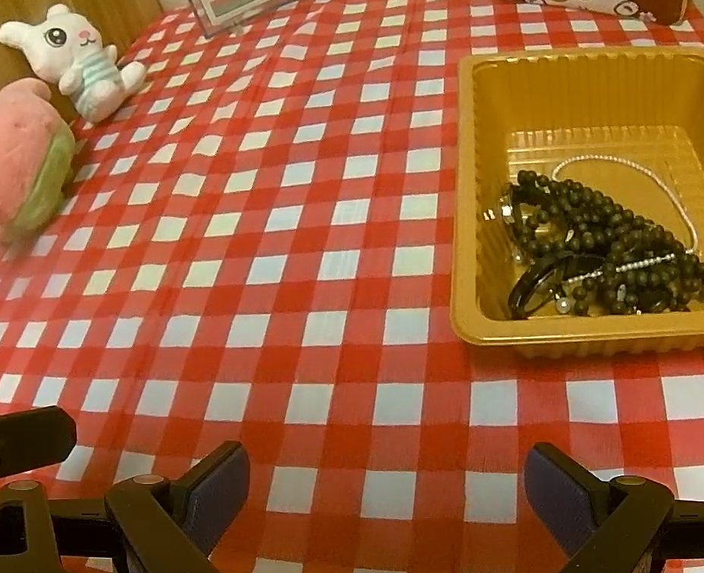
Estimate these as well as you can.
- What's the distance from my viewpoint to pixel (356, 342) in centimetres? A rough figure will do.
= 35
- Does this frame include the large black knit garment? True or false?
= false
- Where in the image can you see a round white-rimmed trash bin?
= not in frame
- Do you have the checkered desk in sight? True or false?
= true
- Which is nearer to us in this shot, the jewelry at pixel (606, 246) or pixel (254, 321)?
= jewelry at pixel (606, 246)
- distance camera pixel (218, 561)
(in centimetres) A rough figure will do.
= 28
